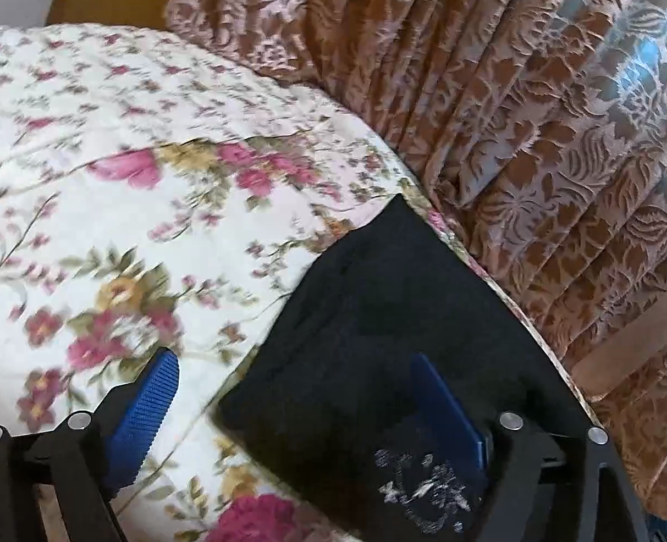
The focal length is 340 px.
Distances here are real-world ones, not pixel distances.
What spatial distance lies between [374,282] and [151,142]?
0.715 feet

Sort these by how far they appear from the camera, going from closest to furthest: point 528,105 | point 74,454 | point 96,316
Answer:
point 74,454
point 96,316
point 528,105

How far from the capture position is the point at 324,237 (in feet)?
1.04

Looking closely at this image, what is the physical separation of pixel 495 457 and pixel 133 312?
0.509ft

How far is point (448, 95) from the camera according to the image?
45.2 centimetres

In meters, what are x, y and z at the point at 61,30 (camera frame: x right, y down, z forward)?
(-0.359, -0.331, 0.257)

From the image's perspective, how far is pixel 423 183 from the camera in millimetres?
558

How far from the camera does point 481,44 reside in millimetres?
381

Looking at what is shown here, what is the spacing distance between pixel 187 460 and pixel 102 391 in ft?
0.15

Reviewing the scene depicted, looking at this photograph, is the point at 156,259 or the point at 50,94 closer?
the point at 156,259

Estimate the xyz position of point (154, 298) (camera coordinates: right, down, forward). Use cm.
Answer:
(-9.0, 1.4, 15.3)

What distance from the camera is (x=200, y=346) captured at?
0.16m

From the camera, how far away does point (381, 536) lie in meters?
0.14

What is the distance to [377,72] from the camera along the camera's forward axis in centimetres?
48.1

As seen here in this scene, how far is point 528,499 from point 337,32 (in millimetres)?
597

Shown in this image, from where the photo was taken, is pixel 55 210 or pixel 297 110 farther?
pixel 297 110

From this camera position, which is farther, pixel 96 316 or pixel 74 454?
pixel 96 316

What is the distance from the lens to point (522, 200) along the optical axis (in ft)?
1.60

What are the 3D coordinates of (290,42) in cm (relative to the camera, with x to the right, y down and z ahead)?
(-6.3, -39.1, 48.3)

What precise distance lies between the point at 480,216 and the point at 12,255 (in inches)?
23.68

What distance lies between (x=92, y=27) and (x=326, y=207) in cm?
45.0

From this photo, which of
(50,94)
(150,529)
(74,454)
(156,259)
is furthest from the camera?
(50,94)

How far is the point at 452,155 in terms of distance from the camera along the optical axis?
0.51 meters
